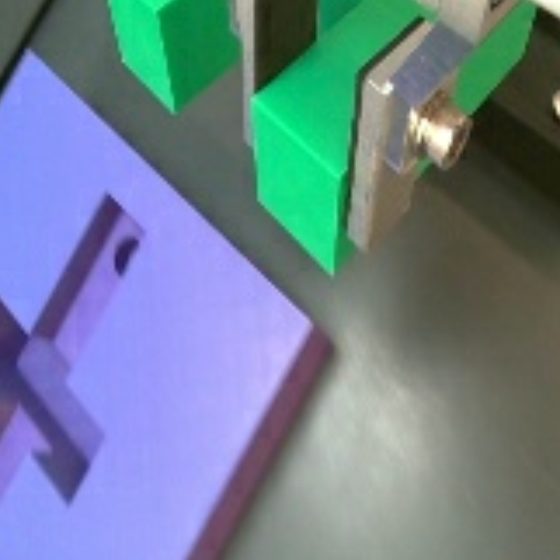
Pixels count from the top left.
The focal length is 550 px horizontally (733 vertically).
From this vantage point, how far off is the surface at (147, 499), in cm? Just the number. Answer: 27.1
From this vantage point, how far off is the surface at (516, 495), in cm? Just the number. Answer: 27.1
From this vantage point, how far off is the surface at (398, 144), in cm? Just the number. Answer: 11.8
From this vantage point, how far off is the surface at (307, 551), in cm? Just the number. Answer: 29.6
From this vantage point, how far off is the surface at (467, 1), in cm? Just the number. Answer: 10.3
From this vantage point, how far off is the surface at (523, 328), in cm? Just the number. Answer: 28.3
